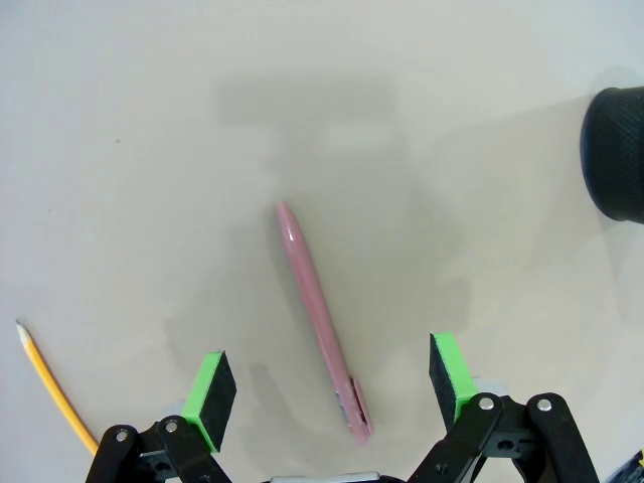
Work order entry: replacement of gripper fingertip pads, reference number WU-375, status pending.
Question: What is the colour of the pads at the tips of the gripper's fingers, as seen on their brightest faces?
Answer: The brightest faces of the gripper's fingertip pads are green.

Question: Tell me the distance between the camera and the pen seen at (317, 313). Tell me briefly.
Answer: It's 6.8 inches away.

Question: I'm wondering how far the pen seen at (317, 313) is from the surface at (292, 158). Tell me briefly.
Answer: About 2.9 inches.

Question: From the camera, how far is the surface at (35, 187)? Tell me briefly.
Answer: It's about 6.0 inches away.

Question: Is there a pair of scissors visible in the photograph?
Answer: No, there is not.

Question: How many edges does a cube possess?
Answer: A cube possesses twelve edges.

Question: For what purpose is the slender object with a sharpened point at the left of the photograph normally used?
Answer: Writing or drawing.

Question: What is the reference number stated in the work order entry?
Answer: The reference number stated in the work order entry is WU-375.

